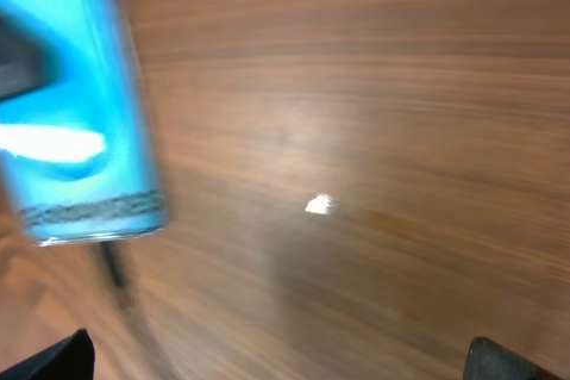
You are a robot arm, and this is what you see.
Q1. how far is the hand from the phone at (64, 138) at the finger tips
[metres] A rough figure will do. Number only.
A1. 0.11

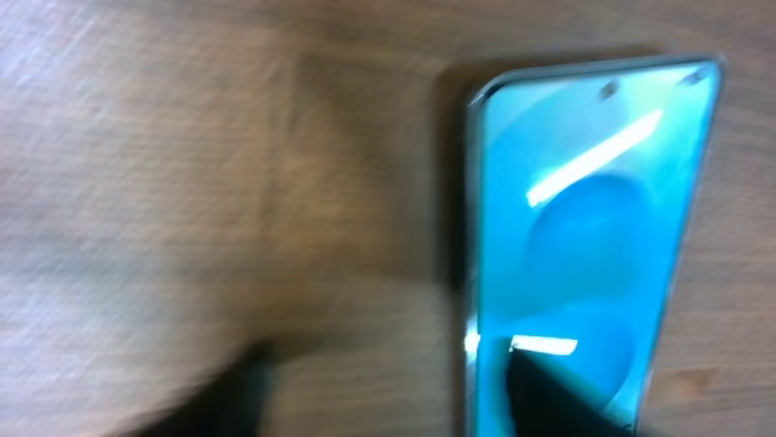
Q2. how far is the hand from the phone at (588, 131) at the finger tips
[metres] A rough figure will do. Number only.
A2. 0.07

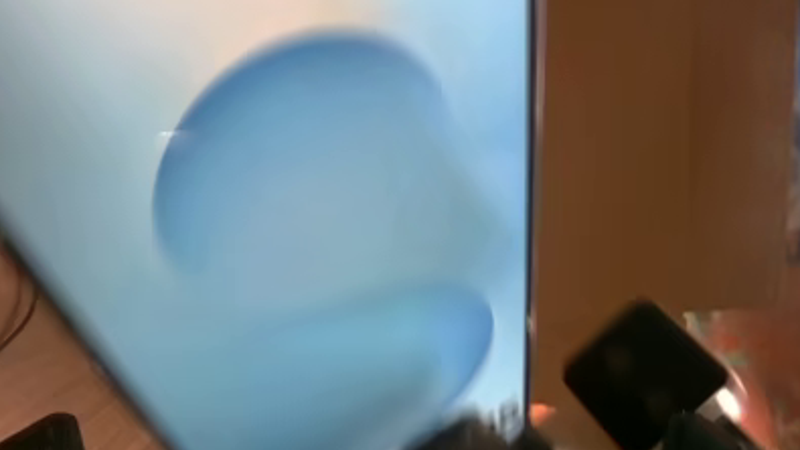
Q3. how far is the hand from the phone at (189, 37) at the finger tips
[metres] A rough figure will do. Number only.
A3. 0.06

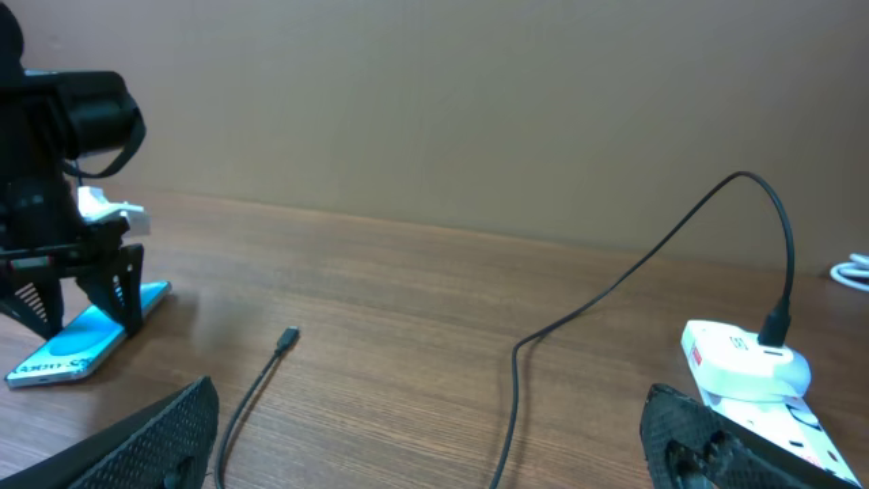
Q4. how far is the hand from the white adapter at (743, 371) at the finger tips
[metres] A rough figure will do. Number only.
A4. 0.31

